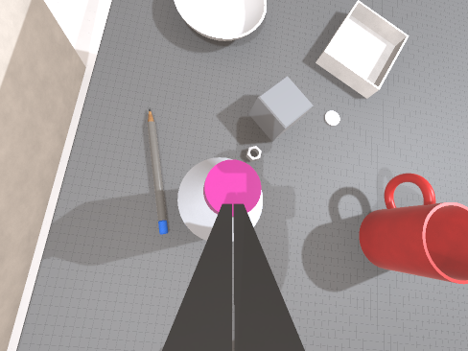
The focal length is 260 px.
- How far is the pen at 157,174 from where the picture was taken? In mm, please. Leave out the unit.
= 284
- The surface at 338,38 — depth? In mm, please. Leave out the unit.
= 375
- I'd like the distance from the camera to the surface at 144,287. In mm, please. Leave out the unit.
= 267
